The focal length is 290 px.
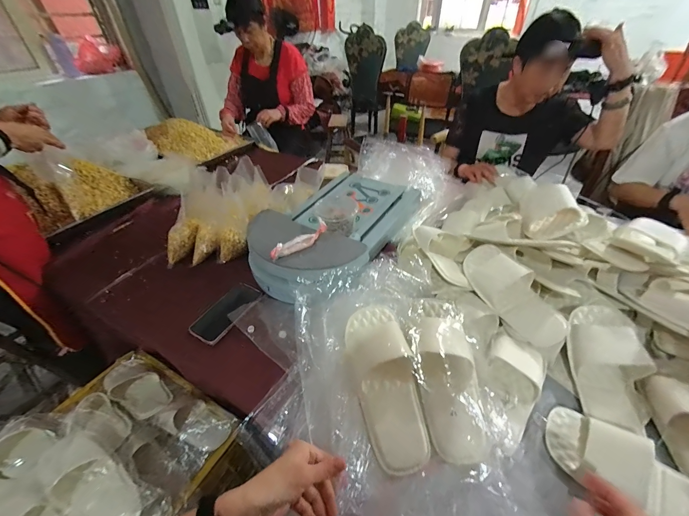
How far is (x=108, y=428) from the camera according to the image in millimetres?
648

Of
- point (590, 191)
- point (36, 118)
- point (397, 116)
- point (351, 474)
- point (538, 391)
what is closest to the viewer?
point (351, 474)

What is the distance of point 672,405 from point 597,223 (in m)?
0.343

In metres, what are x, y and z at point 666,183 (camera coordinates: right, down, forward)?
(0.963, -0.223, 0.872)

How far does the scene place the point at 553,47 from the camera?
819mm

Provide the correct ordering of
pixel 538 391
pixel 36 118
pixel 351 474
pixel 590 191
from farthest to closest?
pixel 590 191
pixel 36 118
pixel 538 391
pixel 351 474

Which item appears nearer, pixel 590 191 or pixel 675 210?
pixel 675 210

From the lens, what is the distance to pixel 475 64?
6.534 ft

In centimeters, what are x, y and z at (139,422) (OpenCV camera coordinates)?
(-46.8, 37.6, 66.6)

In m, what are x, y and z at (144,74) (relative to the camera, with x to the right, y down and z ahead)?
(-1.415, -1.298, 2.063)

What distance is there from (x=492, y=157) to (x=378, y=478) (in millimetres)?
1081

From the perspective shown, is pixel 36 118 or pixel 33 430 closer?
pixel 33 430

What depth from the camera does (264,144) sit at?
4.629ft

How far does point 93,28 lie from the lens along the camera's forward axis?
1741mm

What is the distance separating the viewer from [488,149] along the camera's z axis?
107.9 centimetres

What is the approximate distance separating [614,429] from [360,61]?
2.748m

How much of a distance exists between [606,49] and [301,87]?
1144 mm

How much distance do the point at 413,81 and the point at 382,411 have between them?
268.1 cm

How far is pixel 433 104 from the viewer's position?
2.505m

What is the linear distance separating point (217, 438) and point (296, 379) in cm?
33.1

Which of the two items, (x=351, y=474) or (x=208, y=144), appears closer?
(x=351, y=474)

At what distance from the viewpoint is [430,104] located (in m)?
2.531

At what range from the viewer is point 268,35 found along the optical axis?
1301mm
